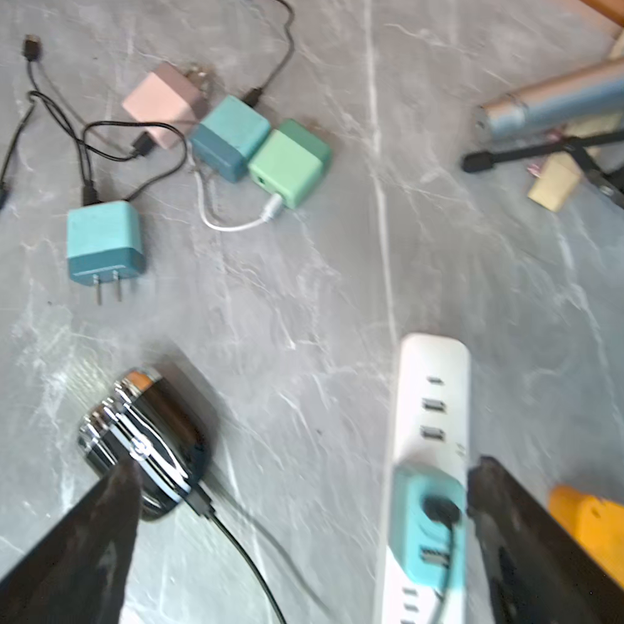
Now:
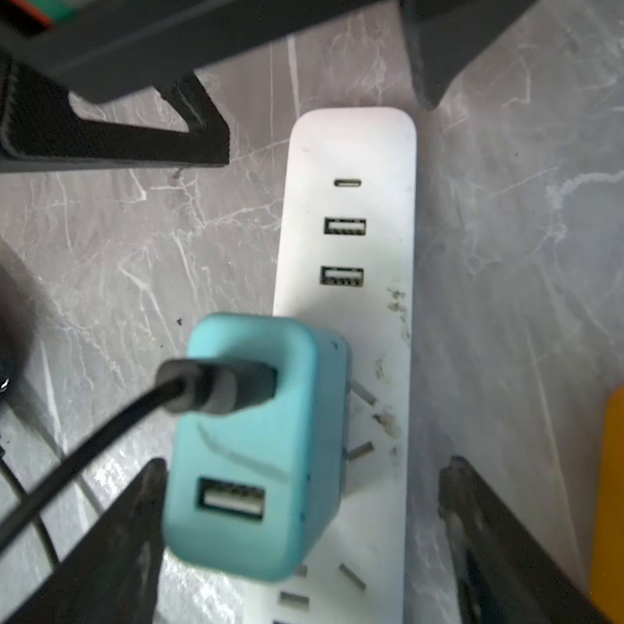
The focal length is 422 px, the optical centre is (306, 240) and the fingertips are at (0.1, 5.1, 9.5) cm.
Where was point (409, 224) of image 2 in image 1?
[466, 407]
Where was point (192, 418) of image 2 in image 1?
[415, 520]
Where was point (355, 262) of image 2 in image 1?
[439, 426]
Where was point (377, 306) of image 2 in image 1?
[451, 452]
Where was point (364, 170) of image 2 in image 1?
[443, 374]
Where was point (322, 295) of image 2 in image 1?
[423, 443]
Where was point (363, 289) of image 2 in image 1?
[443, 442]
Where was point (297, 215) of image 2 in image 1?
[408, 396]
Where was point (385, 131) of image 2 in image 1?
[453, 353]
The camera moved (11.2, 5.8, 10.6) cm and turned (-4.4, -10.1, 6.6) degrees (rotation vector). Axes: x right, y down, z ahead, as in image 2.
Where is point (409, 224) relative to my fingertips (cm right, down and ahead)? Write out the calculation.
Same point in image 1: (466, 407)
Lens distortion: small
Corrected for the turn = (466, 407) rotated by (4.4, 10.1, -6.6) degrees = (571, 359)
Disparity in x = 571 − 409 = 162 px
Pixels from centre = 571 − 306 = 265 px
Depth = (focal length × move right − pixels from centre × move ahead) / disparity = (422 × 11.2 − 265 × 10.6) / 162 = (4726.4 − 2809) / 162 = 1917.4 / 162 = 11.8 cm
Right of the camera = (x − centre x) × depth / focal length = (409 − 306) × 11.8 / 422 = 2.9 cm
Down from the camera = (y − centre y) × depth / focal length = (224 − 240) × 11.8 / 422 = -0.4 cm
Offset = (right, down, depth) − fingertips = (2.9, -0.4, 11.8) − (0.1, 5.1, 9.5) = (2.8, -5.5, 2.3) cm
Is that point where the fingertips would close? no
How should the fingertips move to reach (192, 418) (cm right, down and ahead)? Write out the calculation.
Same point in image 1: (415, 520)
Lens distortion: small
Corrected for the turn = (415, 520) rotated by (4.4, 10.1, -6.6) degrees = (523, 474)
Disparity in x = 523 − 192 = 331 px
Pixels from centre = 523 − 306 = 217 px
Depth = (focal length × move right − pixels from centre × move ahead) / disparity = (422 × 11.2 − 217 × 10.6) / 331 = (4726.4 − 2300.2) / 331 = 2426.2 / 331 = 7.3 cm
Right of the camera ≈ -2.0 cm
Down from the camera ≈ 2.9 cm
Offset = (right, down, depth) − fingertips = (-2.0, 2.9, 7.3) − (0.1, 5.1, 9.5) = (-2.1, -2.2, -2.2) cm
Is that point where the fingertips would close? no
